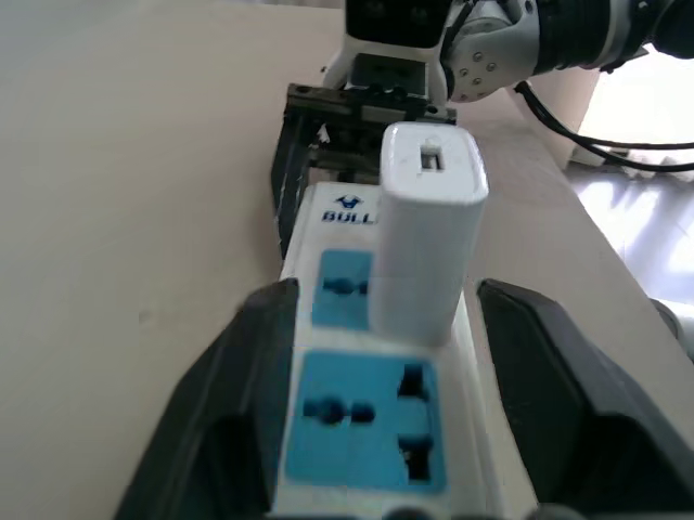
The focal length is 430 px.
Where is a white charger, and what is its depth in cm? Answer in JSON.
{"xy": [426, 228], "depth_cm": 9.6}
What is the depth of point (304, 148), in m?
0.191
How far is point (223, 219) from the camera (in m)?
0.222
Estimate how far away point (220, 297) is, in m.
0.182
